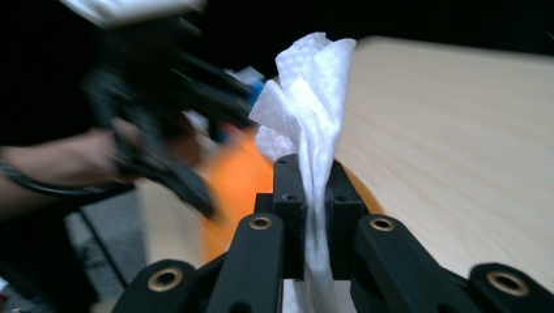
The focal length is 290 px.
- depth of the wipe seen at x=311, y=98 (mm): 105
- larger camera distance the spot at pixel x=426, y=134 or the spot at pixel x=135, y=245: spot at pixel x=135, y=245
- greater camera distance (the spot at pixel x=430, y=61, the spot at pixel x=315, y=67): spot at pixel x=430, y=61
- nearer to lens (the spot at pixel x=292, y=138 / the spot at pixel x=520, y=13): spot at pixel x=292, y=138
